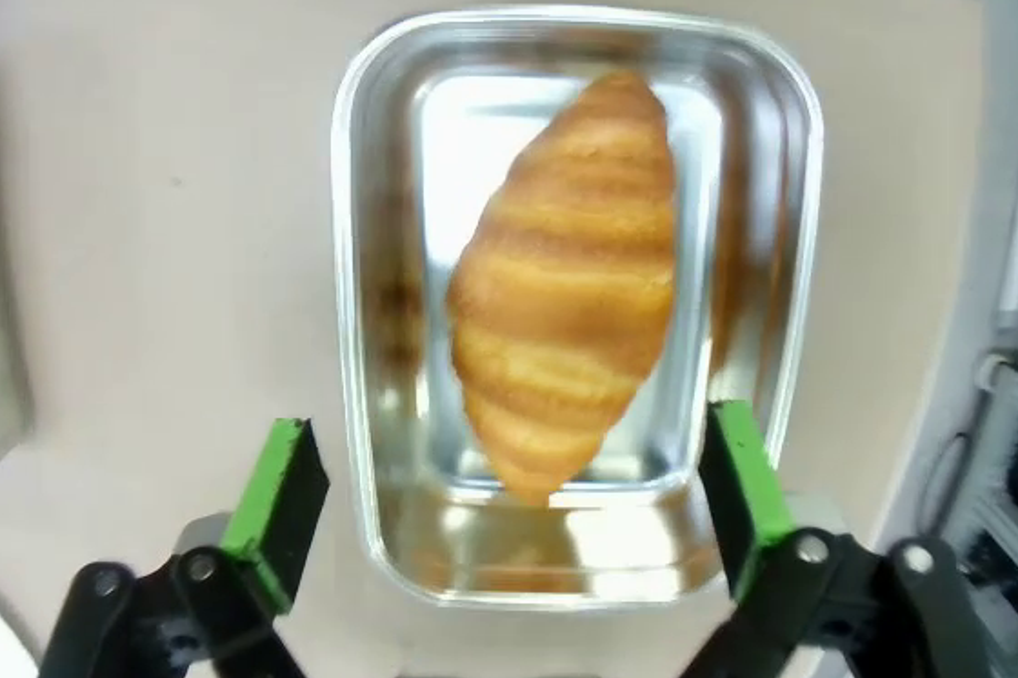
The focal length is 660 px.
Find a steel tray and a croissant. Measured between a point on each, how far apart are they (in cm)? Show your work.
Steel tray: at (373, 438), depth ≈ 19.4 cm
Croissant: at (564, 279), depth ≈ 17.9 cm
Offset in the image plane ≈ 7.4 cm
Depth offset = 19.4 − 17.9 = 1.5 cm
Straight-line distance = √(offset in the image plane² + depth offset²) = √(7.4² + 1.5²) = 7.6 cm
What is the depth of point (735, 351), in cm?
21.1
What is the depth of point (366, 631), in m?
0.281
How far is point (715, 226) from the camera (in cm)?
21.7
